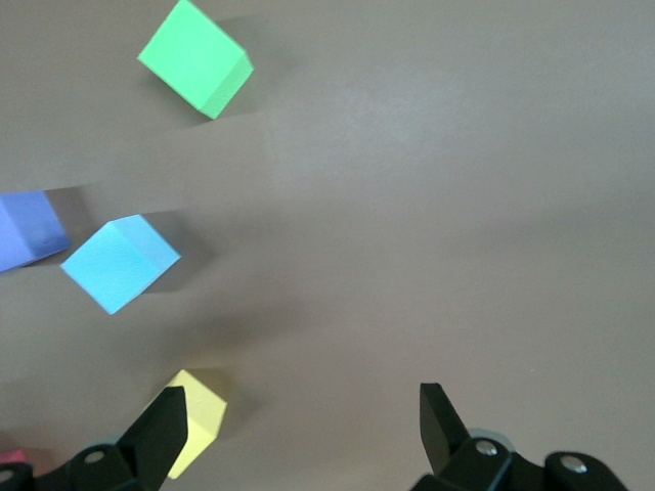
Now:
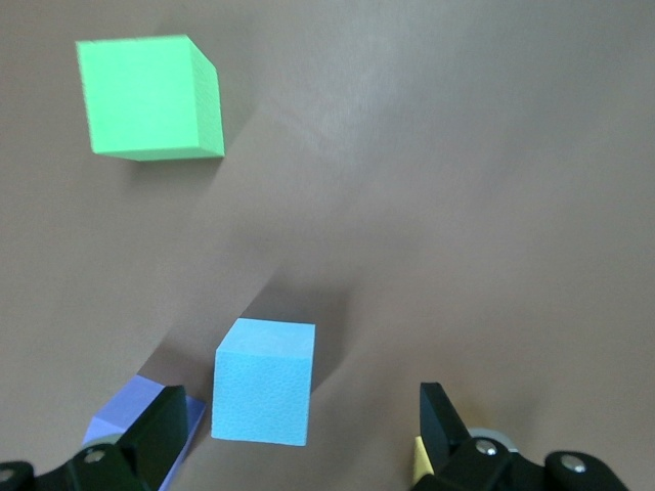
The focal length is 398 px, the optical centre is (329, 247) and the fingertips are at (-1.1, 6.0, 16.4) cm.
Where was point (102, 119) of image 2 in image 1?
[159, 45]
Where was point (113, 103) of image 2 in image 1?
[172, 43]
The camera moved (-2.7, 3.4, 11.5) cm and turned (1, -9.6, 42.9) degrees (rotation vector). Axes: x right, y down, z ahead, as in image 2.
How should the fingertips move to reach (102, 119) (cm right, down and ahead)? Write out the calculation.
Same point in image 1: (159, 45)
Lens distortion: small
Corrected for the turn = (159, 45) rotated by (-1, 9.6, -42.9) degrees = (149, 201)
Disparity in y = 201 - 119 = 82 px
Pixels from centre = 201 - 247 = -46 px
Depth = (focal length * move down - pixels from centre * move ahead) / disparity = (398 * 3.4 - (-46) * 11.5) / 82 = (1353.2 - (-529)) / 82 = 1882.2 / 82 = 23.0 cm
Right of the camera ~ -13.3 cm
Down from the camera ~ -7.5 cm
Offset = (right, down, depth) - fingertips = (-13.3, -7.5, 23.0) - (-1.1, 6.0, 16.4) = (-12.2, -13.5, 6.6) cm
If I closed now, would that point be between the fingertips? no
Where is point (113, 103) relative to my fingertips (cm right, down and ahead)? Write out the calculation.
Same point in image 1: (172, 43)
Lens distortion: small
Corrected for the turn = (172, 43) rotated by (-1, 9.6, -42.9) degrees = (155, 191)
Disparity in y = 191 - 103 = 88 px
Pixels from centre = 191 - 247 = -56 px
Depth = (focal length * move down - pixels from centre * move ahead) / disparity = (398 * 3.4 - (-56) * 11.5) / 88 = (1353.2 - (-644)) / 88 = 1997.2 / 88 = 22.7 cm
Right of the camera ~ -12.6 cm
Down from the camera ~ -8.3 cm
Offset = (right, down, depth) - fingertips = (-12.6, -8.3, 22.7) - (-1.1, 6.0, 16.4) = (-11.5, -14.3, 6.3) cm
If I closed now, would that point be between the fingertips? no
